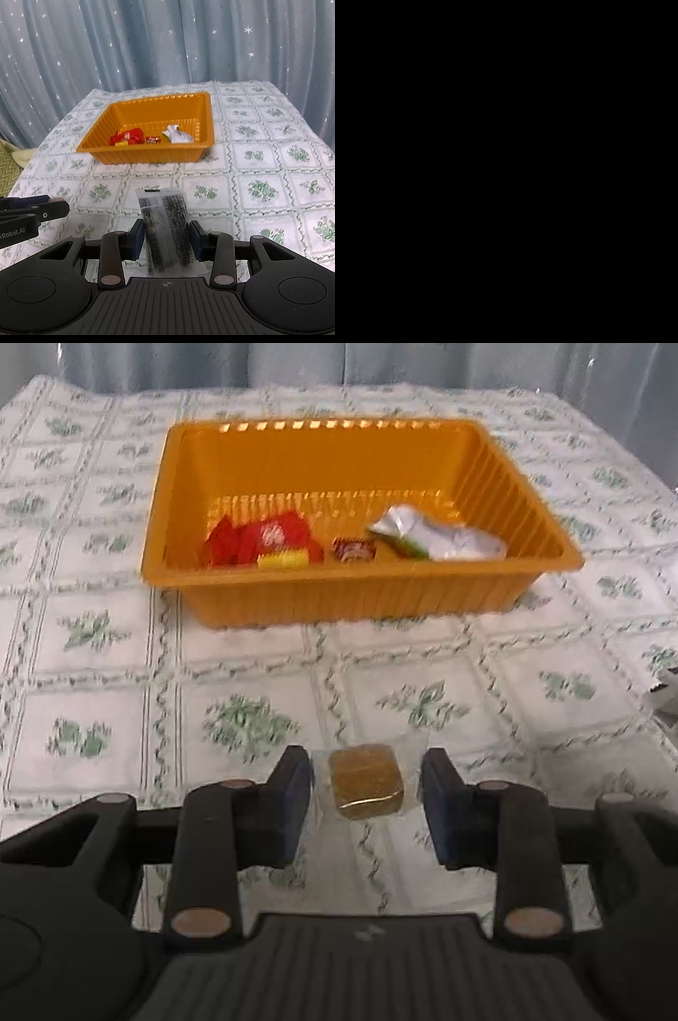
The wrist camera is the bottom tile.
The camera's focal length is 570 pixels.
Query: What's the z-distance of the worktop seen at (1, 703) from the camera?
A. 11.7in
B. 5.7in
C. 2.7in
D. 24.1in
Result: A
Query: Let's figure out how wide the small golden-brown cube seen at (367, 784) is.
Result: 0.8in
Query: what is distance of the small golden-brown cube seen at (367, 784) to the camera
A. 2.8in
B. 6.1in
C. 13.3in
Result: B
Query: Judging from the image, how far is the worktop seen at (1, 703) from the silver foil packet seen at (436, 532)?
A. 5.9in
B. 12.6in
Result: B
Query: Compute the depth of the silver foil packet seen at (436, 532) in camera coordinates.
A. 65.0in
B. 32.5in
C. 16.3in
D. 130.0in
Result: C
